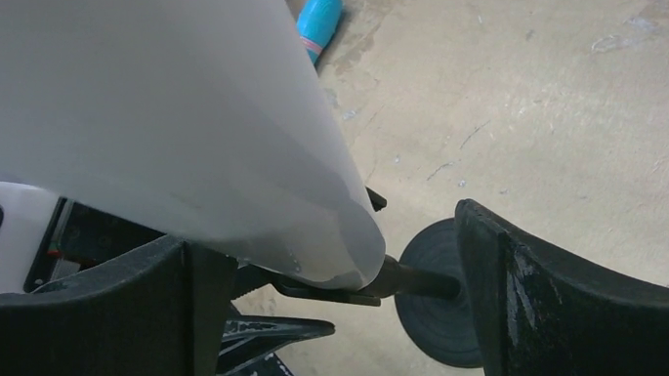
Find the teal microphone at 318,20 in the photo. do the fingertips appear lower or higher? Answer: Lower
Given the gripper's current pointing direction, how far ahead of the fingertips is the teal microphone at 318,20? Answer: About 34.7 cm
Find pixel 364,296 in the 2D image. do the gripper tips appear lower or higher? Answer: Higher
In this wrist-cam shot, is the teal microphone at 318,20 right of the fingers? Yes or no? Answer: No
